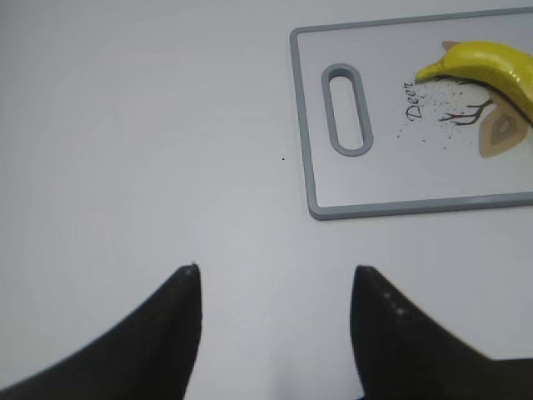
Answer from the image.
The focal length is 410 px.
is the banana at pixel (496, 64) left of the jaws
No.
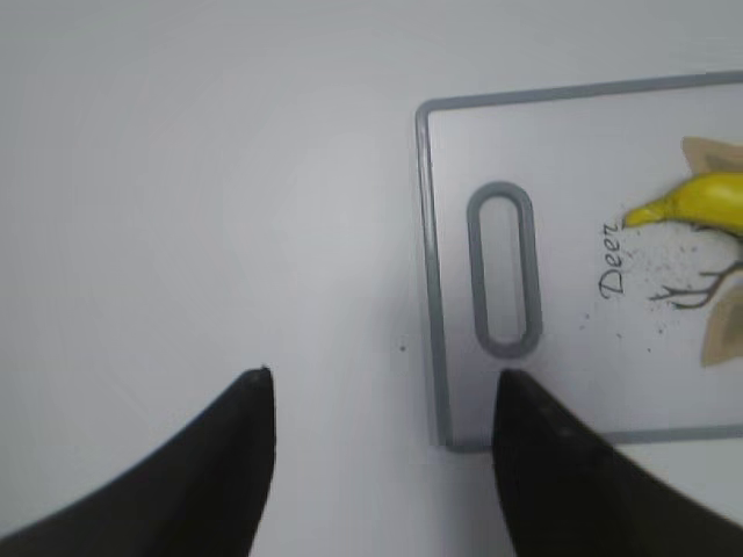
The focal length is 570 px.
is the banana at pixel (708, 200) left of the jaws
No.
